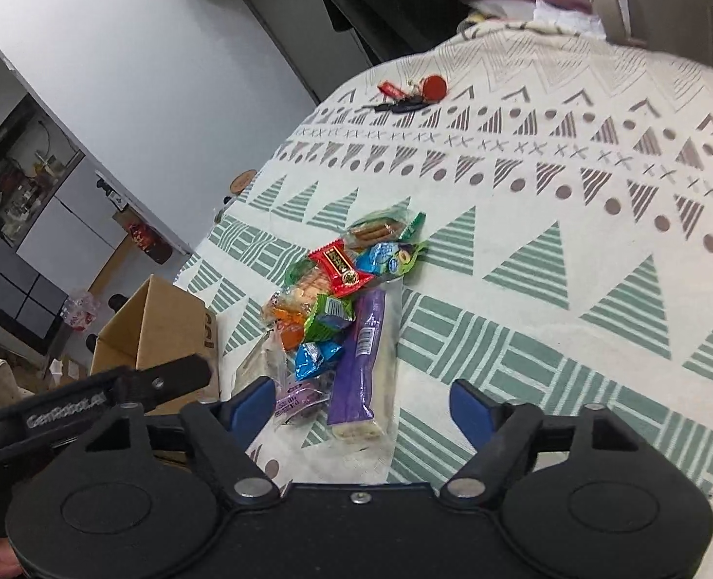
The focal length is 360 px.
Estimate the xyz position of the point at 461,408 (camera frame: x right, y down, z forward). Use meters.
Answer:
(0.035, 0.040, 0.114)

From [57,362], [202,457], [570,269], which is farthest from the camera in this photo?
[57,362]

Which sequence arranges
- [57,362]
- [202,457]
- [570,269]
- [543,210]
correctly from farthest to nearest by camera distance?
[57,362], [543,210], [570,269], [202,457]

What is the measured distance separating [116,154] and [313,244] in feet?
3.959

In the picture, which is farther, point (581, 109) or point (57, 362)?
point (57, 362)

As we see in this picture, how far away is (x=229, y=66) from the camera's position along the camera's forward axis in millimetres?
1286

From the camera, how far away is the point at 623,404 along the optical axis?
0.168 metres

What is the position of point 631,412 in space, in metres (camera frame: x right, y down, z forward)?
(0.166, 0.073, 0.163)

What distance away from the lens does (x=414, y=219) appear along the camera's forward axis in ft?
1.130

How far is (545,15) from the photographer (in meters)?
0.448

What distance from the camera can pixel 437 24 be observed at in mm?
570

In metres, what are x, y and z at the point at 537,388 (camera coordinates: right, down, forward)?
(0.114, 0.062, 0.202)

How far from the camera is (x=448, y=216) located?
1.086 ft

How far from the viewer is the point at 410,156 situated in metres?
0.418

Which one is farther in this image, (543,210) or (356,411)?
(543,210)

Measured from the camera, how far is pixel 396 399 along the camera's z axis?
25.0cm

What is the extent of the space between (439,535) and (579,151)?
358mm

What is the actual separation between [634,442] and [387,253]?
26.0 cm

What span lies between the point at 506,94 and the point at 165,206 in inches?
53.33

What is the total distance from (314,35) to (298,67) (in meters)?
0.265

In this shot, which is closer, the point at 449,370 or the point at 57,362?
the point at 449,370

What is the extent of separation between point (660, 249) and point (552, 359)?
0.413 ft

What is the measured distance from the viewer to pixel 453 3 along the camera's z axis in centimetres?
61.3
